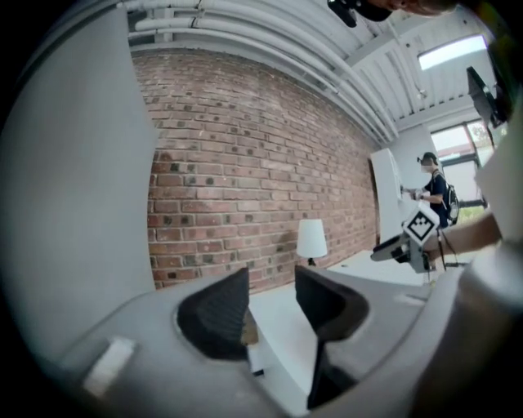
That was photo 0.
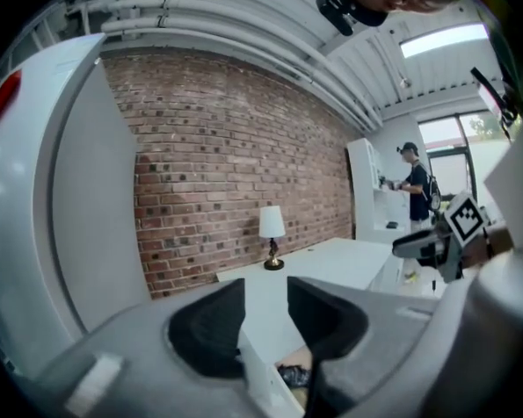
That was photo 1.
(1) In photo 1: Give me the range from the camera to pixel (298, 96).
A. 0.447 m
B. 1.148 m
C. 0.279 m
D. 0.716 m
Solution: B. 1.148 m
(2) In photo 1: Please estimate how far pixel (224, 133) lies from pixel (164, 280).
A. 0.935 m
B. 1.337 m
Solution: A. 0.935 m
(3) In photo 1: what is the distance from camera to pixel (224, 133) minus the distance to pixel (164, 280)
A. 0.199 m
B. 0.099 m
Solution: A. 0.199 m
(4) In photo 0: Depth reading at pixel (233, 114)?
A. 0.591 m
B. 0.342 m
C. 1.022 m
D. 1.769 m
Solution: A. 0.591 m
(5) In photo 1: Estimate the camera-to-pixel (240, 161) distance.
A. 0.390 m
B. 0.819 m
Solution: B. 0.819 m
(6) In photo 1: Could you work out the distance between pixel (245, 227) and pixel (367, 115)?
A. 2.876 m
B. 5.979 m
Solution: A. 2.876 m
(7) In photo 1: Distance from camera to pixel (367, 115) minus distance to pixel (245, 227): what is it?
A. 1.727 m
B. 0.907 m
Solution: B. 0.907 m
